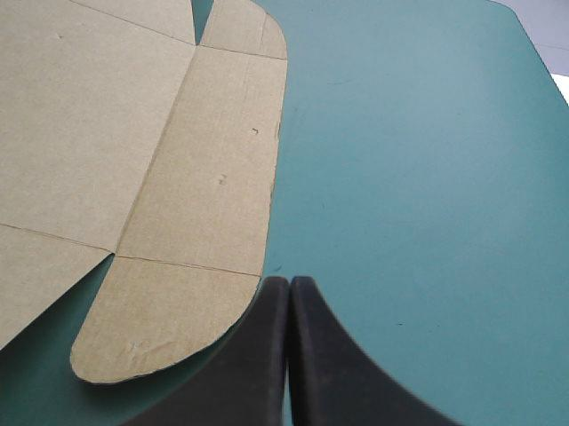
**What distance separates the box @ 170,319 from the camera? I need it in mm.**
Maybe 267 mm.

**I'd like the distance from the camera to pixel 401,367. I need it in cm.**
Maybe 27.1 cm.

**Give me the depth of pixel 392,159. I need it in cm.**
Close to 40.1 cm.

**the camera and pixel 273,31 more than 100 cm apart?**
No

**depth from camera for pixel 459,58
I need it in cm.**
Roughly 54.6 cm.

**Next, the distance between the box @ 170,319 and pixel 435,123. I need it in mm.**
Around 322 mm.

